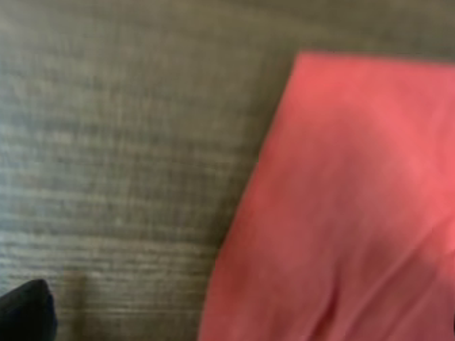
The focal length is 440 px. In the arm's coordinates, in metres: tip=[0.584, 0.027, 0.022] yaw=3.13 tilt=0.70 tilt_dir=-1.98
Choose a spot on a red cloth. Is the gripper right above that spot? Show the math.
Red cloth: pixel (440, 179)
Where the gripper would land: (221, 284)
Error right in the image ~ 0.078 m
Error up in the image ~ 0.034 m
Image right, in the arm's axes = (cos(yaw), sin(yaw)) = (cos(3.13), sin(3.13)) = (-1.000, 0.012)
Image up, in the arm's axes = (-sin(yaw), cos(yaw)) = (-0.012, -1.000)
Move = error right * image right + error up * image up = 0.078 * (-1.000, 0.012) + 0.034 * (-0.012, -1.000) = (-0.078, -0.033) m
Goal = tip + move = (0.584, 0.027) + (-0.078, -0.033) = (0.506, -0.006) m
Length of the move = sqrt((-0.078)**2 + (-0.033)**2) = 0.085 m
Lined up (within 0.02 m)? 0.085 >= 0.02, so no
